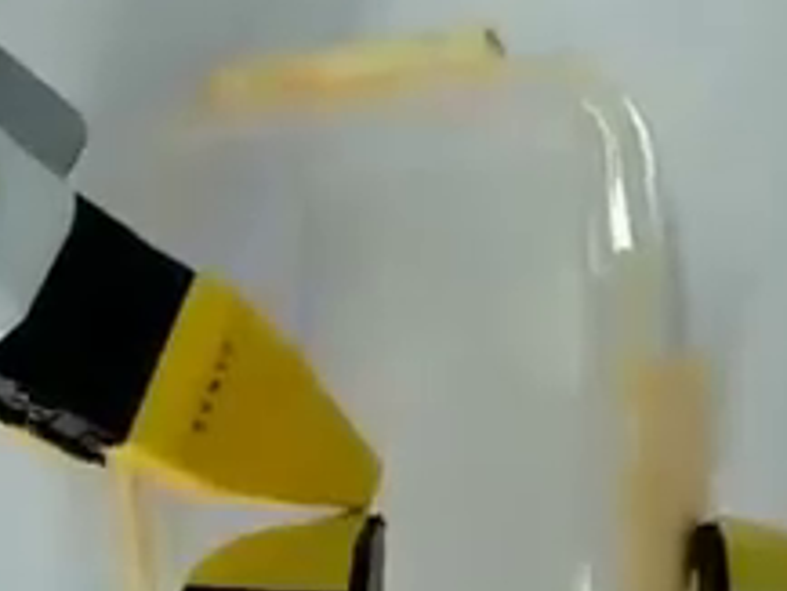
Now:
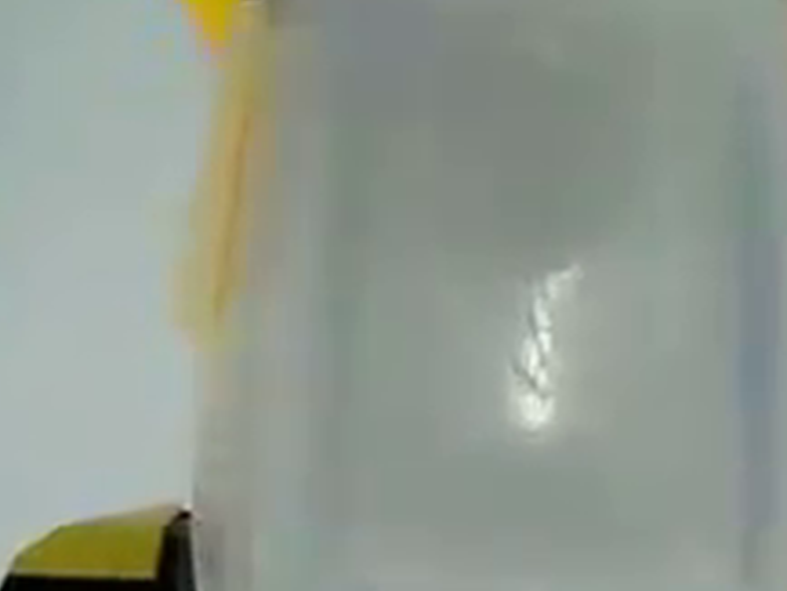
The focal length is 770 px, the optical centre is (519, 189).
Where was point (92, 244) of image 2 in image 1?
hidden
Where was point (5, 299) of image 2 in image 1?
hidden
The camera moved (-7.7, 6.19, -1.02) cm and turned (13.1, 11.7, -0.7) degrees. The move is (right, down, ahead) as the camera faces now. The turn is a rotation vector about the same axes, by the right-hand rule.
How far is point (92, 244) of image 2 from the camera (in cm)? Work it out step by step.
Match in image 1: hidden, so can't triangulate
Depth ≈ 19.5 cm
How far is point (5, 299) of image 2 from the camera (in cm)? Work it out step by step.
Match in image 1: hidden, so can't triangulate
Depth ≈ 18.9 cm
